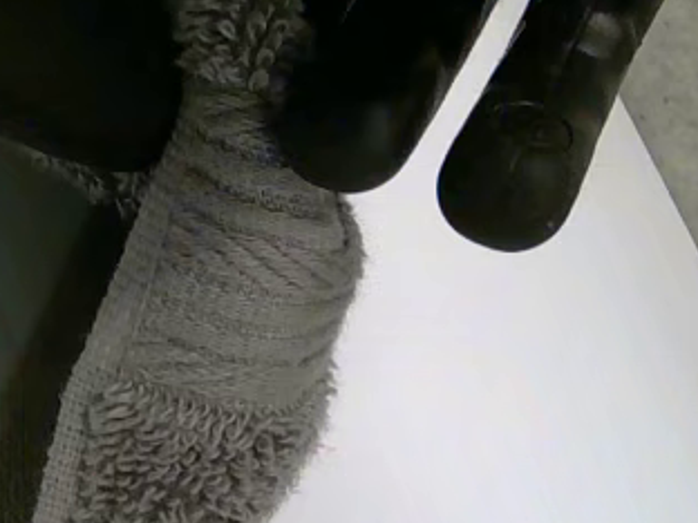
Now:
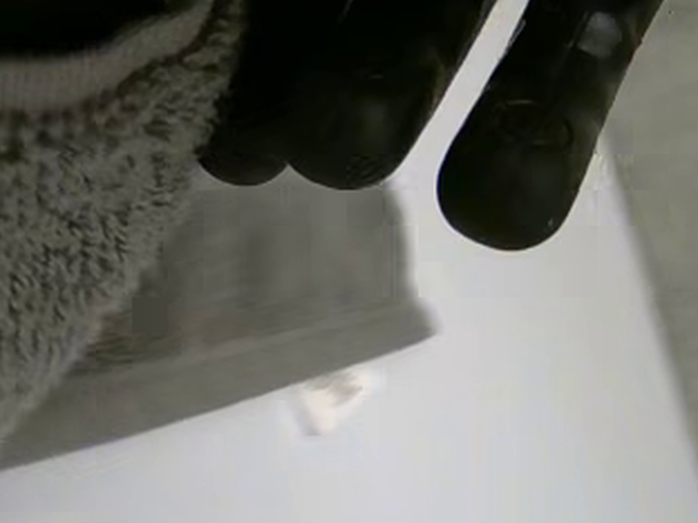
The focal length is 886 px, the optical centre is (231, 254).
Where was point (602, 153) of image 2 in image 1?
[682, 226]
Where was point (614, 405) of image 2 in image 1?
out of view
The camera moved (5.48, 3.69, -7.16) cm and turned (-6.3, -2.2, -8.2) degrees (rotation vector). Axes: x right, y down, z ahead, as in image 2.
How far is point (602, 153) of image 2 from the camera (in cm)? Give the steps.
Match in image 1: (682, 226)
Lens distortion: small
Without the rotation = (682, 226) rotated by (6.3, 2.2, 8.2) degrees = (735, 196)
Disparity in x = 735 - 602 = 133 px
Pixels from centre = 735 - 231 = 504 px
Depth = (focal length * move right - pixels from centre * move ahead) / disparity = (886 * 5.48 - 504 * (-7.16)) / 133 = (4855.28 - (-3608.64)) / 133 = 8463.92 / 133 = 63.6 cm
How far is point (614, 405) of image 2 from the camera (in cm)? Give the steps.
Match in image 1: out of view, so can't triangulate
Depth ≈ 53.8 cm
